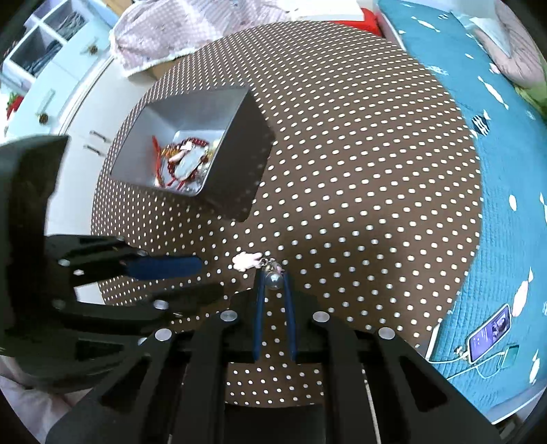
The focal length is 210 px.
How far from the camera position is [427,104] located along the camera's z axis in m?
0.153

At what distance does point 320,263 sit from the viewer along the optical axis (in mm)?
156

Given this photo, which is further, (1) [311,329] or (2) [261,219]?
(2) [261,219]

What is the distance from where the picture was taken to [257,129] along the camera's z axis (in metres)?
0.154

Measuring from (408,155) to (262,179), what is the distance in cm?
13.3

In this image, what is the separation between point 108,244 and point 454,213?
0.860 feet

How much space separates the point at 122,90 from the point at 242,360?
118.0cm

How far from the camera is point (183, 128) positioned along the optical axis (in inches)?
8.99

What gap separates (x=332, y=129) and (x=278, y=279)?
143mm

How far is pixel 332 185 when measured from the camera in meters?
0.167

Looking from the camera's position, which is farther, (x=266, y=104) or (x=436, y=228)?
(x=266, y=104)

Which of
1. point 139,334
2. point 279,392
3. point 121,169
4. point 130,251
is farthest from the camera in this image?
point 121,169

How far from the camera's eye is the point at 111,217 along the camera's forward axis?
253 millimetres

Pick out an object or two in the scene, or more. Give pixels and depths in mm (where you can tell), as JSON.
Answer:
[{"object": "white charm", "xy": [246, 260], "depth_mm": 172}, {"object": "phone", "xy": [488, 334]}, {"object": "grey box", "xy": [235, 136], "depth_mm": 132}, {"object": "small silvery bell", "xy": [274, 280], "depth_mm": 116}, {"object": "teal bed", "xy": [496, 223]}, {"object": "counter", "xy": [359, 170], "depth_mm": 163}]

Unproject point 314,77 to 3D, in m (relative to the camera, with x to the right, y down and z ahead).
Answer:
(0.047, -0.166, 0.200)

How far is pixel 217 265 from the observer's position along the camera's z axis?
18.0 centimetres

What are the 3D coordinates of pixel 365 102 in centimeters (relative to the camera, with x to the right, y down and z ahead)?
(9.2, -12.0, 17.5)

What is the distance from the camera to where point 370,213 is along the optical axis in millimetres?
152
